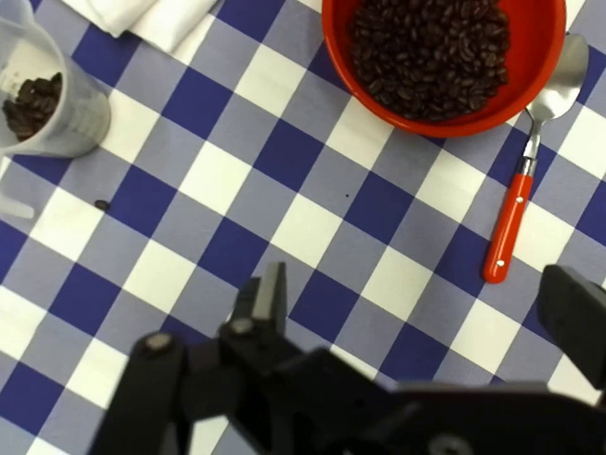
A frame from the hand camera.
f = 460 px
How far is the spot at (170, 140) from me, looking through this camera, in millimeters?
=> 365 mm
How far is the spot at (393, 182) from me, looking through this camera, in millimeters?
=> 360 mm
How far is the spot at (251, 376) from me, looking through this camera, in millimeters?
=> 104 mm
